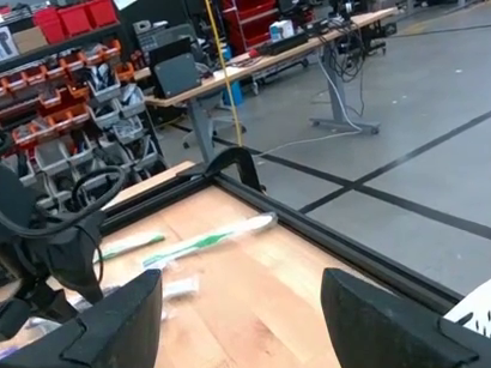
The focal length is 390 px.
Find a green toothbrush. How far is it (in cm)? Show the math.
Location: (264, 221)
Edges: (143, 266), (275, 215)
Size in pixels = √((275 - 143)² + (266 - 215)²) = 142 px
True size ≈ 18.9 cm
Depth = focal length · true size / size in pixels = 390 · 18.9 / 142 = 51.9 cm
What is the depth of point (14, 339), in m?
0.468
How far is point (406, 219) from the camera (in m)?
1.791
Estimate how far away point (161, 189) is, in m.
0.716
